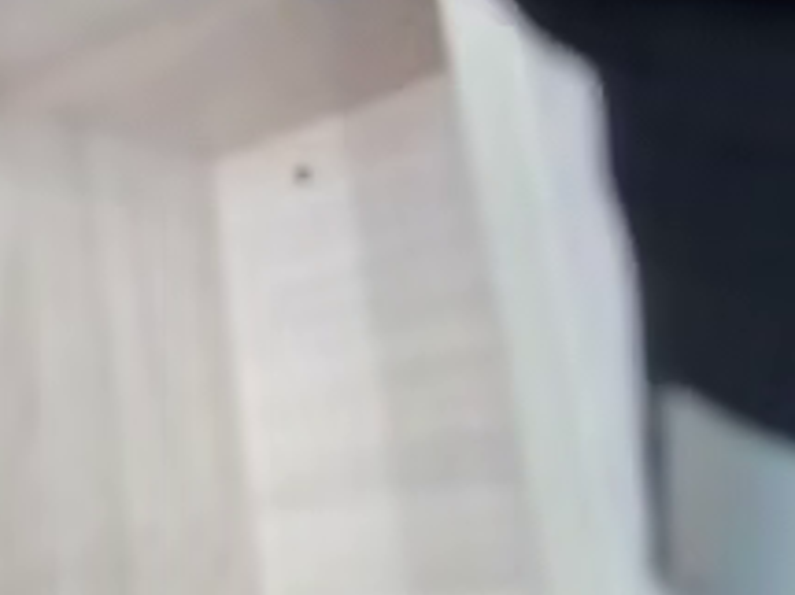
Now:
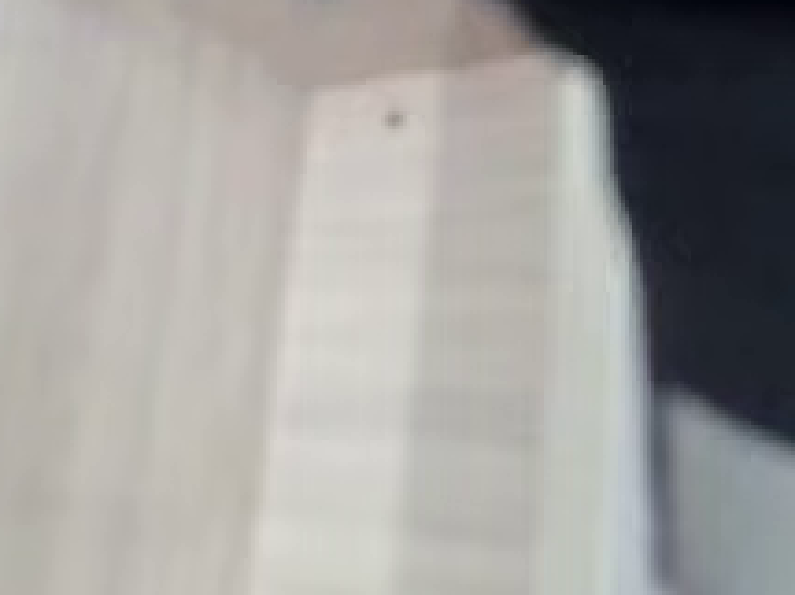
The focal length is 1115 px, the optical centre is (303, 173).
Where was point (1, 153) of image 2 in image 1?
out of view
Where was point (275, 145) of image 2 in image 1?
[188, 229]
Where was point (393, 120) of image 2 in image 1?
[301, 175]
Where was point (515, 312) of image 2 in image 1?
[469, 344]
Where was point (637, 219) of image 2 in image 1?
on the gripper
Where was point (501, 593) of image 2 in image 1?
out of view
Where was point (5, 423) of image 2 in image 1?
out of view
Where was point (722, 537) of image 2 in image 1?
on the gripper
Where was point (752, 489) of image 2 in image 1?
on the gripper
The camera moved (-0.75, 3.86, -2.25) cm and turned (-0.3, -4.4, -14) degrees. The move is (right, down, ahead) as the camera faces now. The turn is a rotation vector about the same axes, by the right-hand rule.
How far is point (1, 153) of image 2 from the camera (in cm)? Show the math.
In image 1: out of view, so can't triangulate
Depth by eye ~ 57.4 cm
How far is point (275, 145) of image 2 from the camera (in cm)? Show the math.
In image 1: (188, 229)
Lens distortion: small
Corrected for the turn = (188, 229) rotated by (0.3, 4.4, 14) degrees = (264, 204)
Shift in y = 204 - 145 = 59 px
Pixels from centre = 204 - 173 = 31 px
Depth = (focal length * move down - pixels from centre * move ahead) / shift = (1115 * 3.86 - 31 * (-2.25)) / 59 = (4303.9 - (-69.75)) / 59 = 4373.65 / 59 = 74.1 cm
